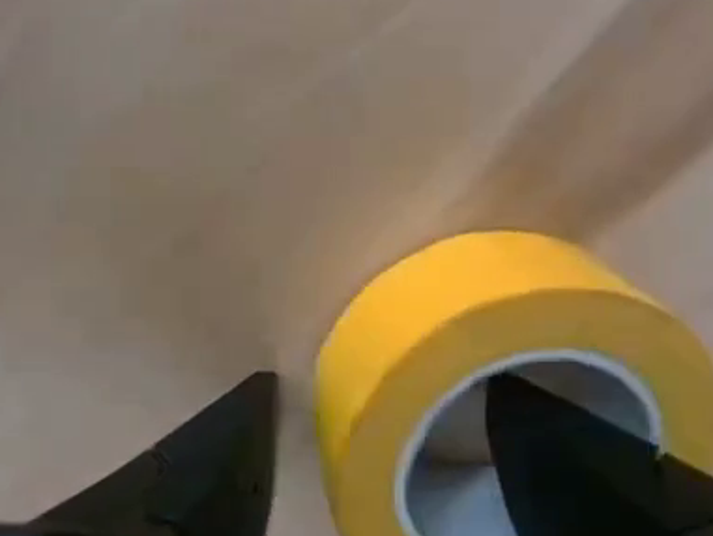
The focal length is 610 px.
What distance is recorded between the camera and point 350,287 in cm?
10.8

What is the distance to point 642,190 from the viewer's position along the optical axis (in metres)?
0.114

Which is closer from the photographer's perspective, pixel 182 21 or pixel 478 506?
pixel 182 21

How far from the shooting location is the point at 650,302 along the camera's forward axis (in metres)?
0.090

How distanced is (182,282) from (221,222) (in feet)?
0.041

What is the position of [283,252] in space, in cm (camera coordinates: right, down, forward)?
(-1.3, -0.3, 10.3)

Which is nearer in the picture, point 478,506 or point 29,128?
point 29,128

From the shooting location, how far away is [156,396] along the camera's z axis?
0.354 ft

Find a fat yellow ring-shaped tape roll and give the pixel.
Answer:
(423, 336)

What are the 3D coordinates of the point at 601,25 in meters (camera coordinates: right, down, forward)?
(0.039, -0.039, 0.101)

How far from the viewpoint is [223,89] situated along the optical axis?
3.61 inches

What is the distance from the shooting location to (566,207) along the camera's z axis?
112mm

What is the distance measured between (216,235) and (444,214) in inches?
1.55

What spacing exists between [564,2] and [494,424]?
0.067 metres

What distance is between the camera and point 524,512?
0.086 m

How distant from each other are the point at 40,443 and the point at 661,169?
12.4 cm

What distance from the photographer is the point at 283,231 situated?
0.102 m

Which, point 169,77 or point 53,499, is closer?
point 169,77
